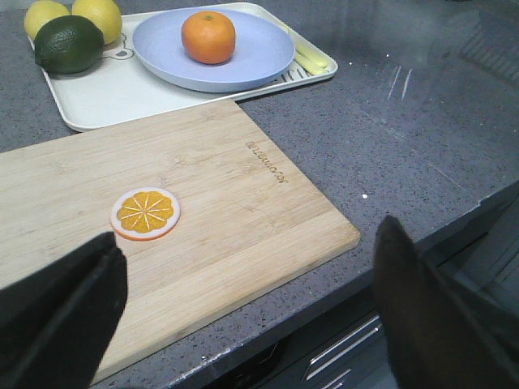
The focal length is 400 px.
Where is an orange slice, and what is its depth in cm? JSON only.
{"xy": [144, 214], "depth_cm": 33.8}
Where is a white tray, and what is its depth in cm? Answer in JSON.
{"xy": [116, 92], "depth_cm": 48.9}
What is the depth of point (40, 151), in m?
0.382
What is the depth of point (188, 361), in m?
0.271
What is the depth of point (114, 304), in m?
0.096
